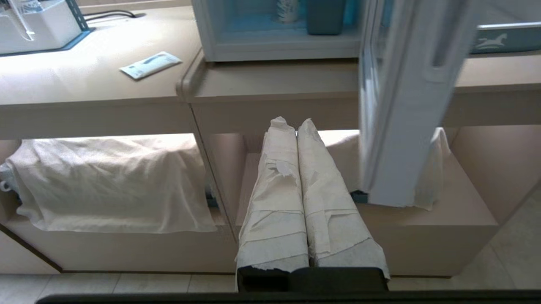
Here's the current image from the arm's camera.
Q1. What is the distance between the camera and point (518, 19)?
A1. about 69.6 cm

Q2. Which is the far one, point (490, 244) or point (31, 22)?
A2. point (490, 244)

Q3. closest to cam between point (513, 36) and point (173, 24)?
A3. point (513, 36)

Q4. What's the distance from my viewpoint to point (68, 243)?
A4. about 103.9 cm

